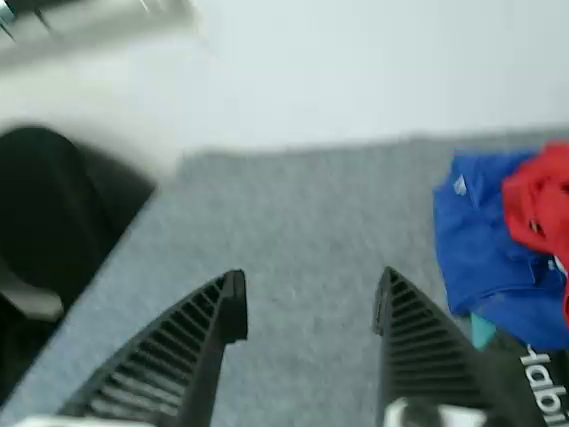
Prompt: Need depth of the blue shirt at column 487, row 253 from the camera.
Options: 16.0 in | 8.6 in
Response: 16.0 in

Prompt: When you look at this picture and think about how far things are from the camera, which would you say is nearer, the red shirt at column 552, row 203 or the spot at pixel column 16, row 335?
Options: the spot at pixel column 16, row 335 | the red shirt at column 552, row 203
Response: the red shirt at column 552, row 203

Prompt: How far does the spot at pixel column 364, row 27 lie from the point of view of this shot?
Options: 63.5 in | 111.9 in | 20.4 in | 36.0 in
Response: 20.4 in

Prompt: distance camera the spot at pixel column 250, row 368
Options: 42.9 in | 10.6 in | 26.9 in | 16.9 in
Response: 16.9 in

Prompt: Which is the more faraway one, the spot at pixel column 282, row 233 or the spot at pixel column 543, row 405?
Options: the spot at pixel column 282, row 233 | the spot at pixel column 543, row 405
Response: the spot at pixel column 282, row 233

